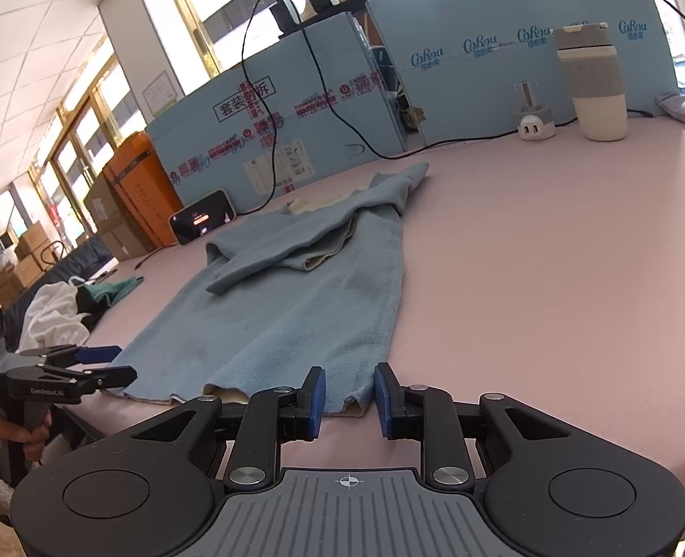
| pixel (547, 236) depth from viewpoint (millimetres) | 212 |
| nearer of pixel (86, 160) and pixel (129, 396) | pixel (129, 396) |
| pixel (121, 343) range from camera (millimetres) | 377 |
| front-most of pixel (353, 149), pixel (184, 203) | pixel (353, 149) |
